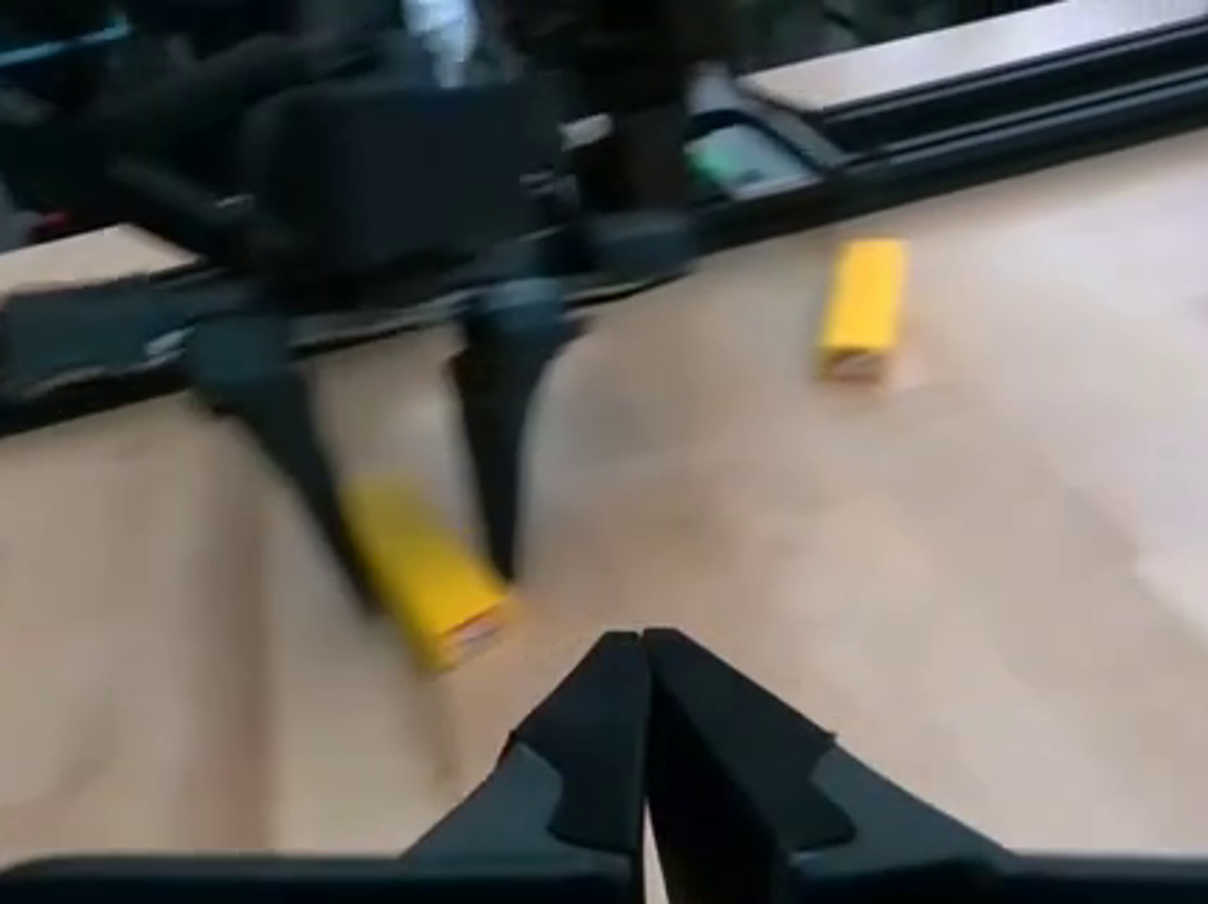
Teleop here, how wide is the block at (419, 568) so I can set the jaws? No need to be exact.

Looks like 3 centimeters.

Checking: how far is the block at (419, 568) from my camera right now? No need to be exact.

Looks like 26 centimeters.

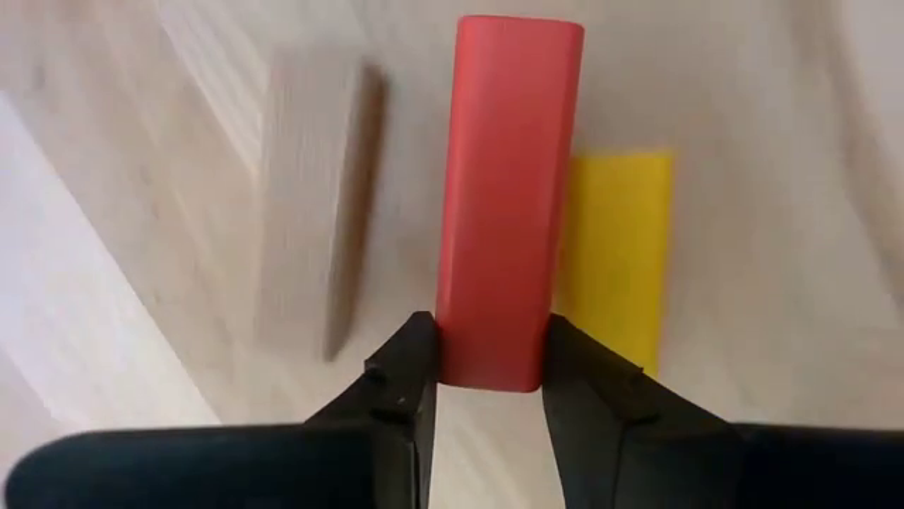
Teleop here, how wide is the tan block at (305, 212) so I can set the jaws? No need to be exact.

Looks like 3 centimeters.

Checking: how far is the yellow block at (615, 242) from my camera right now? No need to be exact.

Looks like 11 centimeters.

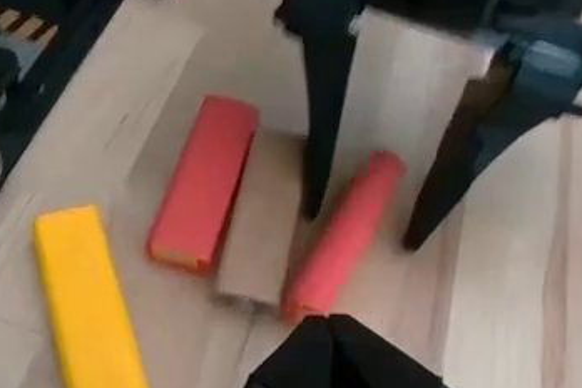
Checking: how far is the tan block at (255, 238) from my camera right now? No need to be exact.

Looks like 20 centimeters.

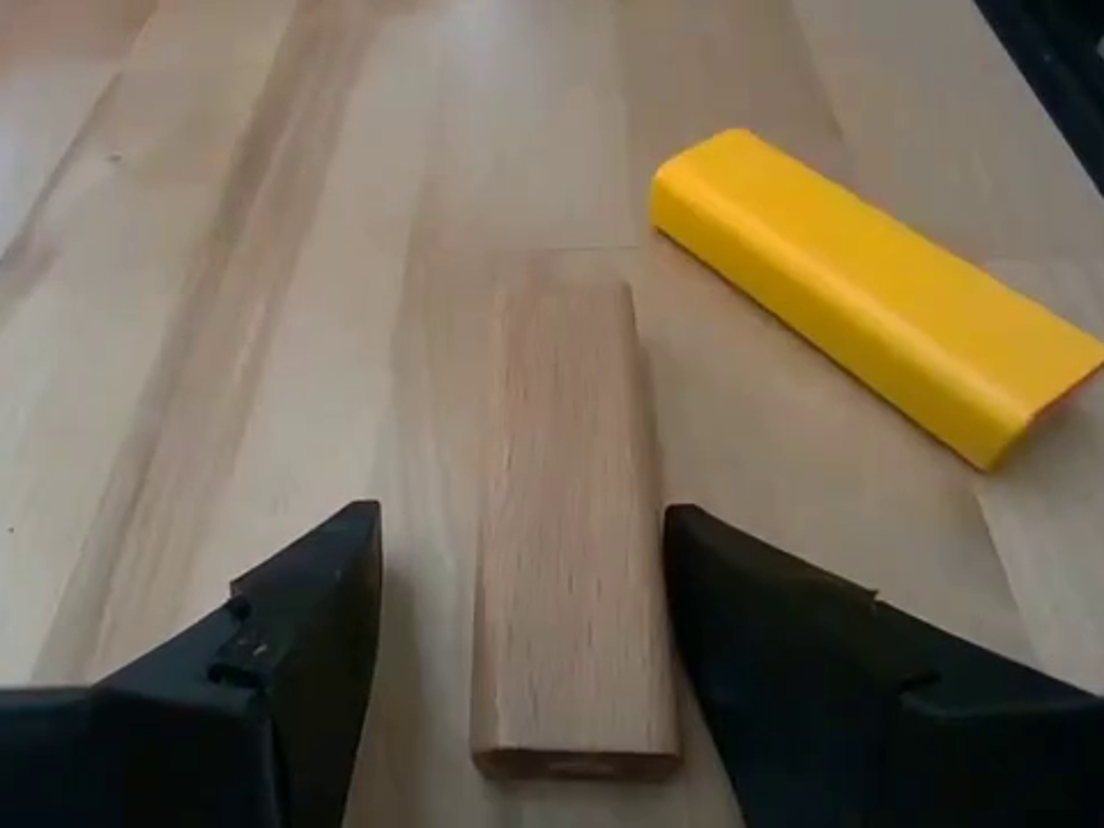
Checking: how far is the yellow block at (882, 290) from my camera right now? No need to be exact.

Looks like 12 centimeters.

